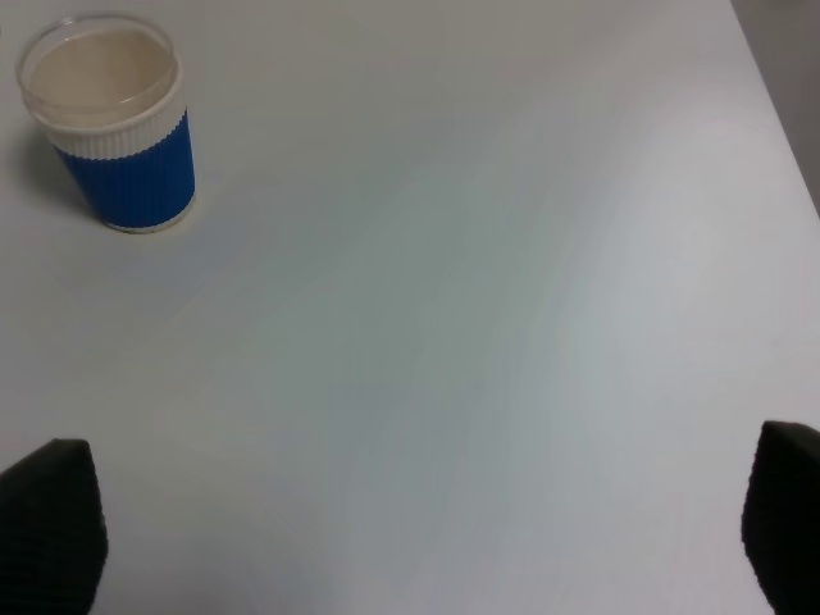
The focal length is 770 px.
From the fingertips, the distance to the ridged blue-banded cup at (100, 73) comes to 34.1 centimetres.
